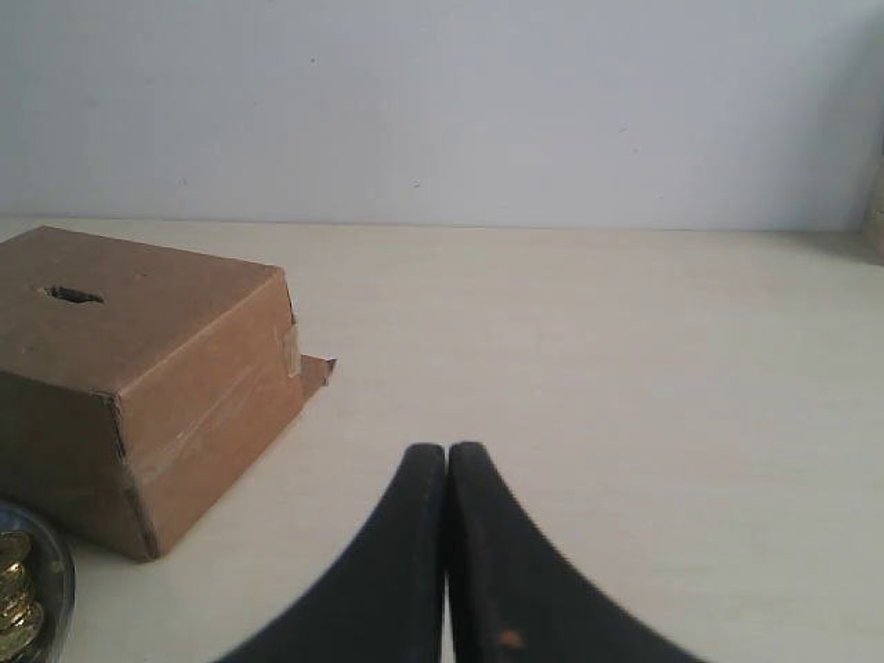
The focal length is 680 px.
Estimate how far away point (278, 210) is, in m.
0.716
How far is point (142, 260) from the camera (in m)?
0.408
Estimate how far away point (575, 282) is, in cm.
59.3
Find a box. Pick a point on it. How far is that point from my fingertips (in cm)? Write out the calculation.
Where the fingertips would meet: at (448, 495), depth ≈ 12.0 cm
Box: at (155, 369), depth ≈ 31.2 cm
Forward = object depth - fingertip depth = 31.2 - 12.0 = 19.2 cm
Right of the fingertips ≈ -13.1 cm
Down from the fingertips ≈ -0.4 cm
Total distance = sqrt(forward^2 + right^2 + down^2) = sqrt(19.2^2 + (-13.1)^2 + (-0.4)^2) = 23.2 cm
